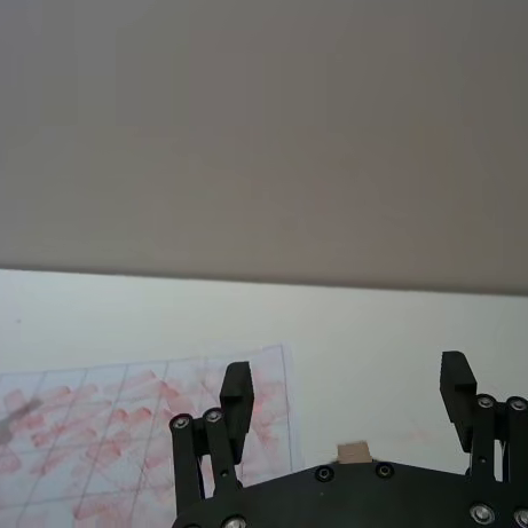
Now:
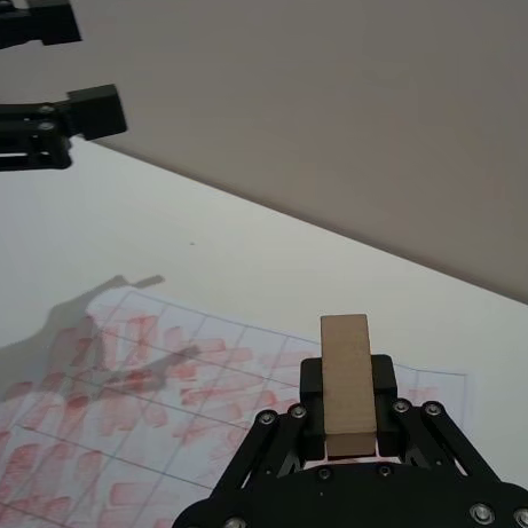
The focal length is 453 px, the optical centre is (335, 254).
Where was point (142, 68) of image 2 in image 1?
out of view
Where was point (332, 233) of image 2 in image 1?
[154, 278]
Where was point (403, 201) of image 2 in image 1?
[203, 233]
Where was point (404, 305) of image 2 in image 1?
[224, 313]
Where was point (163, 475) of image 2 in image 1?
[26, 505]
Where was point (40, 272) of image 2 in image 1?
out of view
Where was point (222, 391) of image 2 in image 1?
[73, 423]
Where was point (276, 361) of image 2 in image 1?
[121, 386]
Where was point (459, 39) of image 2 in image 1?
[201, 103]
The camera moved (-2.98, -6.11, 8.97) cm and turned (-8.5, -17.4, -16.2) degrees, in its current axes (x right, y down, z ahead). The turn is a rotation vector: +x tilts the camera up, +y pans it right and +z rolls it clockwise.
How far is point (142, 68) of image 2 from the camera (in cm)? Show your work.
Match in image 1: out of view, so can't triangulate
Depth by eye ~ 43.2 cm
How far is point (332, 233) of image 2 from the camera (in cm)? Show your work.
Match in image 1: (154, 278)
Lens distortion: small
Corrected for the turn = (154, 278) rotated by (8.5, 17.4, 16.2) degrees = (308, 182)
Disparity in y = 182 - 233 = -51 px
Pixels from centre = 182 - 254 = -72 px
Depth = (focal length * move down - pixels from centre * move ahead) / disparity = (453 * (-6.11) - (-72) * 8.97) / (-51) = (-2767.83 - (-645.84)) / (-51) = -2121.99 / (-51) = 41.6 cm
